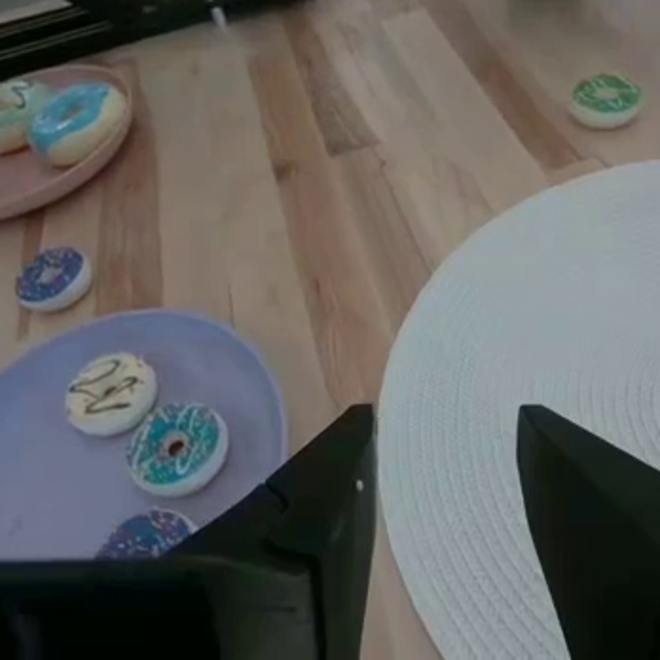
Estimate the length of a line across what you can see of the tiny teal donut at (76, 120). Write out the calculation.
True size ≈ 8.0 cm
Edges: (42, 155), (111, 85)
Apparent size = √((111 - 42)² + (155 - 85)²) = 98 px
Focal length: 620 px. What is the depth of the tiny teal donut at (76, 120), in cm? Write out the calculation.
Distance from the camera = focal length × true size / apparent size = 620 × 8.0 / 98 = 50.6 cm
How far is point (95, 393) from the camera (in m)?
0.326
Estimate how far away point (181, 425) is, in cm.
30.9
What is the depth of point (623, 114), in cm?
41.7
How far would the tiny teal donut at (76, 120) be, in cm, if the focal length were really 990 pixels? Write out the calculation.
Distance from the camera = focal length × true size / apparent size = 990 × 8.0 / 98 = 80.8 cm
